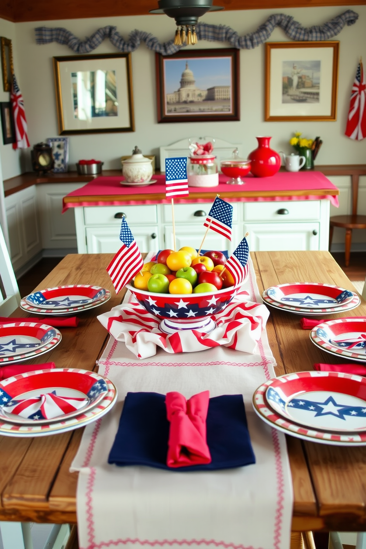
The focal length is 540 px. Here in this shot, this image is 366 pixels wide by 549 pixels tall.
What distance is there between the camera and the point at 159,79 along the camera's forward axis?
5066 millimetres

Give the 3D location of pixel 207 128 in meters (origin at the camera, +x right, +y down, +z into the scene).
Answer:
(0.24, -1.40, 5.21)

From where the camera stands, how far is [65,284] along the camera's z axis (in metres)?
1.92

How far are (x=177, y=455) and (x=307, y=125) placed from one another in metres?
4.77

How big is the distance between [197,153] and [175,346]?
2423mm

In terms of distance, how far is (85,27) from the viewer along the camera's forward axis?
5023mm

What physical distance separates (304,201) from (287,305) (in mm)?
1877

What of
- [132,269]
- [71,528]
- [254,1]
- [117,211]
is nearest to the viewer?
[132,269]

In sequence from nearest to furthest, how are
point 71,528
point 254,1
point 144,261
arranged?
point 71,528 < point 144,261 < point 254,1

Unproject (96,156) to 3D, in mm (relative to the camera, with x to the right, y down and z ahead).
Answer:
(-852, -1161, 5340)

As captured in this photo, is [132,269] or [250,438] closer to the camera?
[250,438]

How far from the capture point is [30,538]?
1.33 m

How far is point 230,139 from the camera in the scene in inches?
205

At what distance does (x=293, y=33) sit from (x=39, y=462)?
4.82m

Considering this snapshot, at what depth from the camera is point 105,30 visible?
4.92 metres

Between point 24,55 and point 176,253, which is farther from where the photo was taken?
point 24,55

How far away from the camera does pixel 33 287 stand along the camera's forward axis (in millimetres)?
4324

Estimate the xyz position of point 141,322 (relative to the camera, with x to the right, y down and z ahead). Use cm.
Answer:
(-11, 13, 149)

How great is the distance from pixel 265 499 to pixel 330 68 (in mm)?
4896

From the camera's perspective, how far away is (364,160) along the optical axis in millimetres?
5211

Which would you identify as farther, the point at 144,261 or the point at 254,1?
the point at 254,1

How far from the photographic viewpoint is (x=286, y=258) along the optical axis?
2203 millimetres

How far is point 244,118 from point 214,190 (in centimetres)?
207
